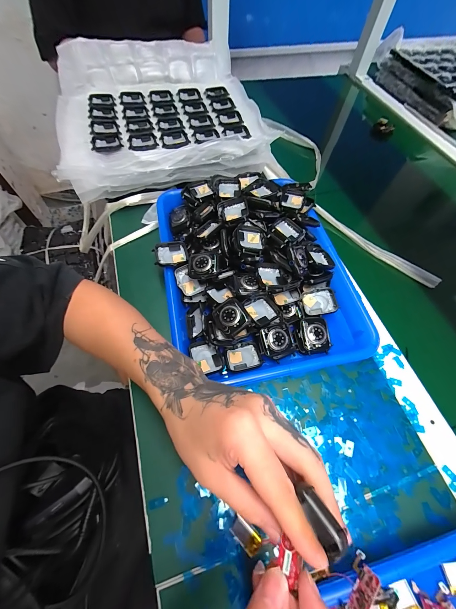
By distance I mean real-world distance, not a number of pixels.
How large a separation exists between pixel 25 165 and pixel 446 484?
1.794 metres

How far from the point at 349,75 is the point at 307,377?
2.931 feet

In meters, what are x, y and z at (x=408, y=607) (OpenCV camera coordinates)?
(0.148, 0.248, 0.202)

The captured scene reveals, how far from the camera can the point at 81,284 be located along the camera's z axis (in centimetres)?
29.5

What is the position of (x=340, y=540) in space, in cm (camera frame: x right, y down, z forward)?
(6.0, 12.6, 13.2)

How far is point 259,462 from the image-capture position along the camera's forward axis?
145mm

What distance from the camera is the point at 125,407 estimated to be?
442 millimetres

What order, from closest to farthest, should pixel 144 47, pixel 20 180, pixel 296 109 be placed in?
pixel 144 47, pixel 296 109, pixel 20 180

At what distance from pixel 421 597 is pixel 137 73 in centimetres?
89.4

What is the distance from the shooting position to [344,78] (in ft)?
2.472

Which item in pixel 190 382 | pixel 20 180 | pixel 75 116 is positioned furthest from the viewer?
pixel 20 180

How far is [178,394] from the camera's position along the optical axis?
199 millimetres

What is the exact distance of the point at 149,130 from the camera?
432 mm

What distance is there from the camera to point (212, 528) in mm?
236

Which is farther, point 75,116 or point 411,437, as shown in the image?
point 75,116

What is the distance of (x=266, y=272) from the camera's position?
324 mm

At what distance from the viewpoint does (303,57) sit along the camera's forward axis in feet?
3.684

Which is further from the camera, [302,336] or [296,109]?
[296,109]

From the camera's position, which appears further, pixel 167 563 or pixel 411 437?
pixel 411 437

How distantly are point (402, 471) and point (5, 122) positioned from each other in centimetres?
174.5

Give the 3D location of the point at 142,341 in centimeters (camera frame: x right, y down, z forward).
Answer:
(-8.4, 3.6, 24.2)

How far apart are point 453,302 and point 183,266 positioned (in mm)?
989

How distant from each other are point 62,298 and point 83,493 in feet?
0.731
